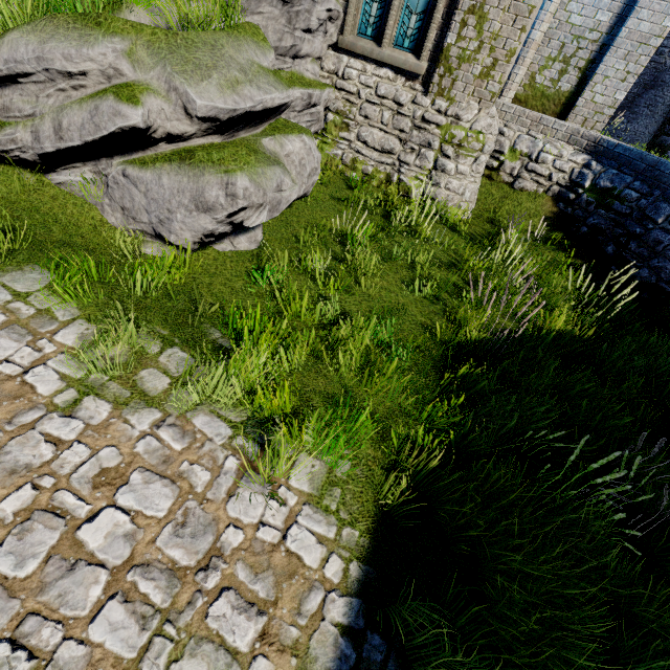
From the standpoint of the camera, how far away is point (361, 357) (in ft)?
15.3

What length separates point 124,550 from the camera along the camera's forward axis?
2.43 metres

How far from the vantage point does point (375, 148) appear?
9195mm

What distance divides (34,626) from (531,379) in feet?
17.6

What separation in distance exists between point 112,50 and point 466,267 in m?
6.16

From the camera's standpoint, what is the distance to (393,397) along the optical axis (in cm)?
425

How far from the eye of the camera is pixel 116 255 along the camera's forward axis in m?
4.82

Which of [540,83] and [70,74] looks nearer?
[70,74]

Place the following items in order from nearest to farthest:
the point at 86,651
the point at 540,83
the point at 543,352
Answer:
the point at 86,651 → the point at 543,352 → the point at 540,83

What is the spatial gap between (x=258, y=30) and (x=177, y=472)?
20.9 feet

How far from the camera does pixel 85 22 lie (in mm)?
3895

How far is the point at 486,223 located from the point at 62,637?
10.6m

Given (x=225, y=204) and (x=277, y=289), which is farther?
(x=277, y=289)

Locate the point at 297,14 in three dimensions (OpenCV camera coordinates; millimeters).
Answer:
(-751, -6480, 6766)

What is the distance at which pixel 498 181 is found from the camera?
31.0 feet

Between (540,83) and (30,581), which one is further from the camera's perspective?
(540,83)

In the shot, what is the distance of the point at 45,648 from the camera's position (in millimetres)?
2016

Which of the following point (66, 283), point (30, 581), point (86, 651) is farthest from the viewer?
point (66, 283)

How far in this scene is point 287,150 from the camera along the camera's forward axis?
5.49 metres

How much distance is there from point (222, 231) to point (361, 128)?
20.5 ft

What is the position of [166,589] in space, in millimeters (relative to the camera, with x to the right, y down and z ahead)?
(-1180, 1791, 2354)

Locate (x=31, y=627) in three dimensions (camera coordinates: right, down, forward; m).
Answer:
(-1.86, 1.80, 2.06)

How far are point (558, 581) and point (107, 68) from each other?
7.19m
